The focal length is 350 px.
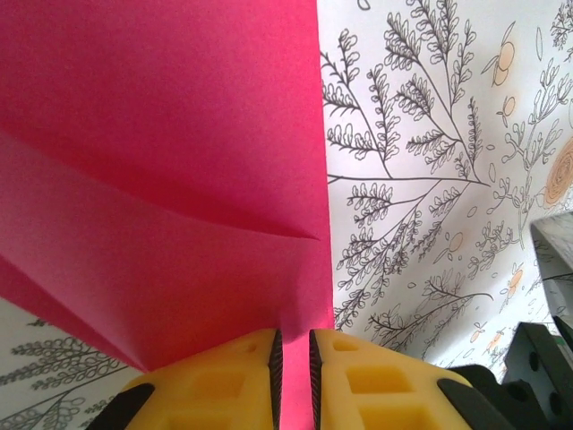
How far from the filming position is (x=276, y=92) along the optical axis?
0.071 m

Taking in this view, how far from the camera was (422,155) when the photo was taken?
0.108 m

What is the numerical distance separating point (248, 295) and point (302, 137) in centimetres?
3.9

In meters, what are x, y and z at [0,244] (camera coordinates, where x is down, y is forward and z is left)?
(0.004, 0.053, 0.045)

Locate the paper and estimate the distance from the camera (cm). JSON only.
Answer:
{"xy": [162, 179], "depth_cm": 6.4}

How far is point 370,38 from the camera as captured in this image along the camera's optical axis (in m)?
0.081

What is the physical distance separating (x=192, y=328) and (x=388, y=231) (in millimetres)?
67

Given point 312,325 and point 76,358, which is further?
point 312,325

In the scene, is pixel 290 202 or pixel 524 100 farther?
pixel 524 100

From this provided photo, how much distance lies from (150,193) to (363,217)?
0.201ft

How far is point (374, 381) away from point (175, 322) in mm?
44

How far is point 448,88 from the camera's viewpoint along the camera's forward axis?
10.4cm

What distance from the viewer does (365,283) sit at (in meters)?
0.116

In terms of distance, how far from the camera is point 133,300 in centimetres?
6.9

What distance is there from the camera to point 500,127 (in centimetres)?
13.0

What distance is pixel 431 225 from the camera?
0.414 ft

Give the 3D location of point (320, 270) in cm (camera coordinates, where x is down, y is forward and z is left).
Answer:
(1.5, 9.7, -0.8)

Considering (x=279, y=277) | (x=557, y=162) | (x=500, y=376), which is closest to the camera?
(x=279, y=277)
